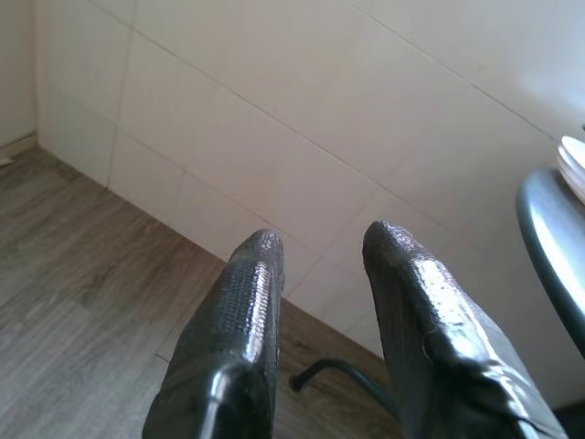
the point at 146,101 camera distance - 86 cm.
the point at 148,116 depth from viewpoint - 88 cm.
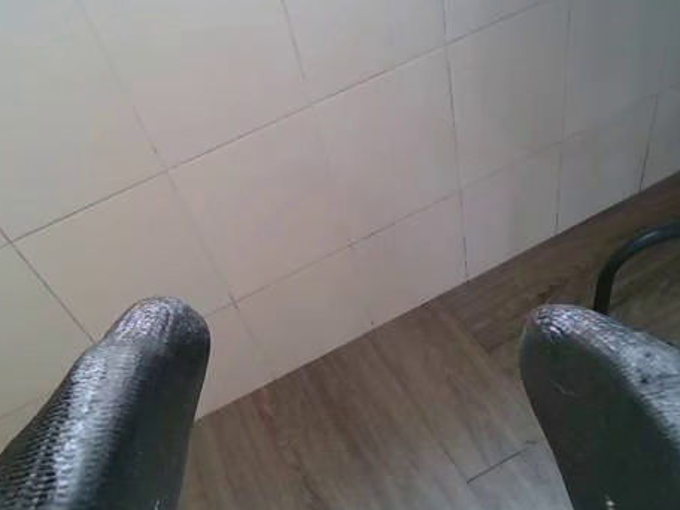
the point at 288,163 camera distance - 81 cm.
the point at 379,376 depth from viewpoint - 102 cm.
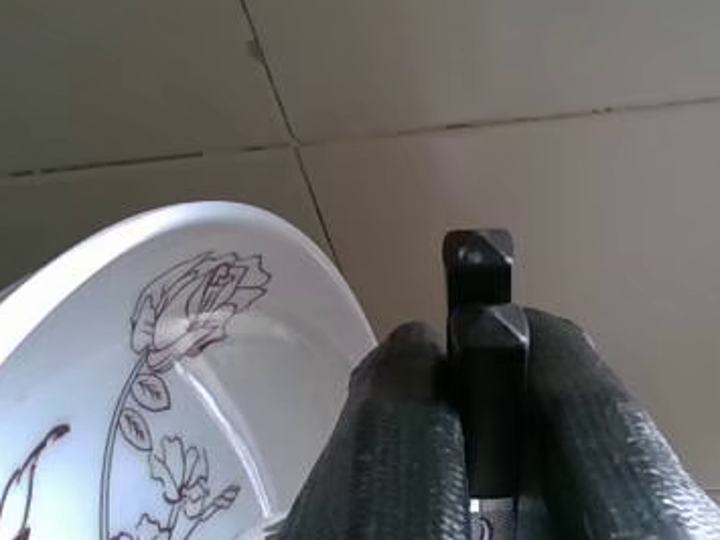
the point at 181,65 camera distance - 25 cm.
the point at 305,74 depth from viewpoint - 25 cm.
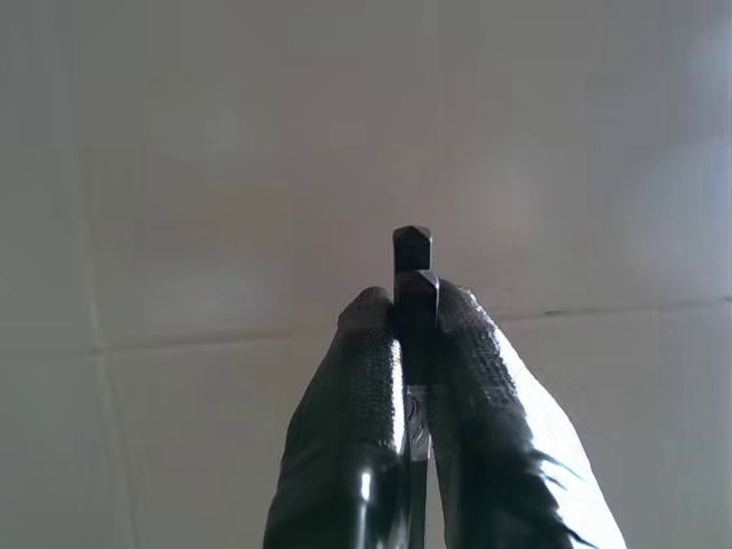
the point at 93,348 camera distance - 21 cm.
the point at 79,271 depth from viewpoint - 21 cm.
